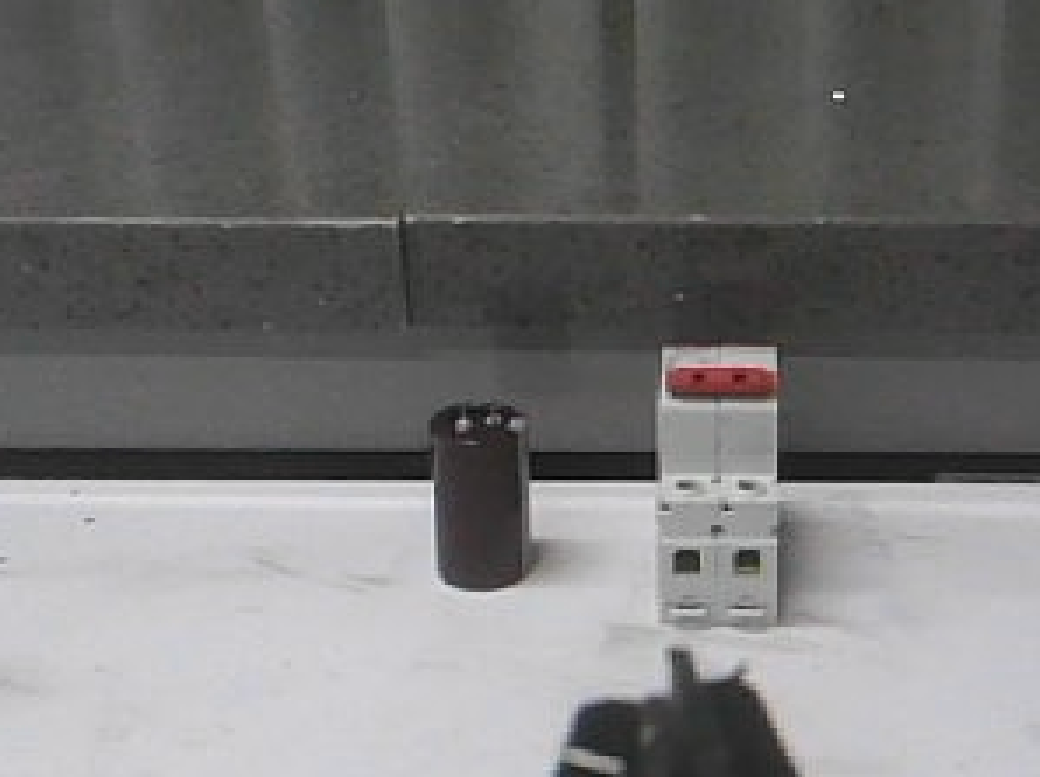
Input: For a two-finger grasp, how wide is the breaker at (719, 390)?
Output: 1.3 inches
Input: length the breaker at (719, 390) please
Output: 3.2 inches
